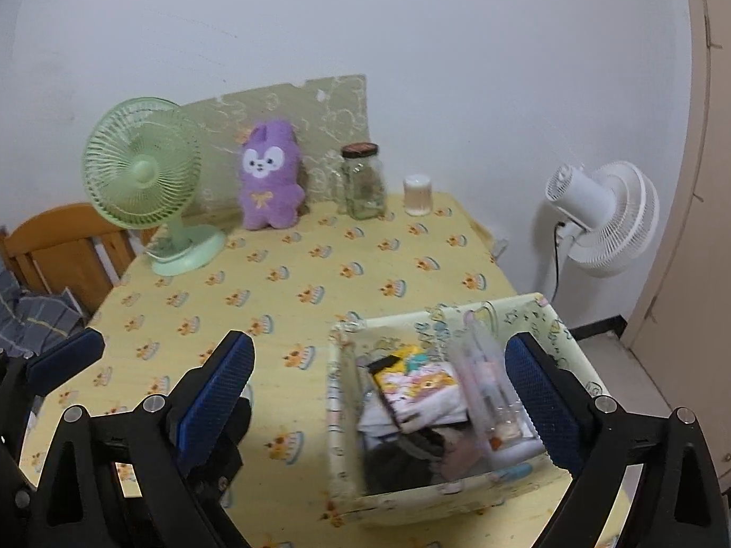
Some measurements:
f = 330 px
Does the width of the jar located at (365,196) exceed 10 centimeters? No.
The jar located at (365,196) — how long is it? 15.1 centimeters.
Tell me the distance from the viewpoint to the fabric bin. 27.1 centimeters.
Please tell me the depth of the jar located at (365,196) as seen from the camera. 63.2 centimeters.
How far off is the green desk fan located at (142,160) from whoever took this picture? 38.0 centimeters.
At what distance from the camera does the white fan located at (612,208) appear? 59.4 centimeters.
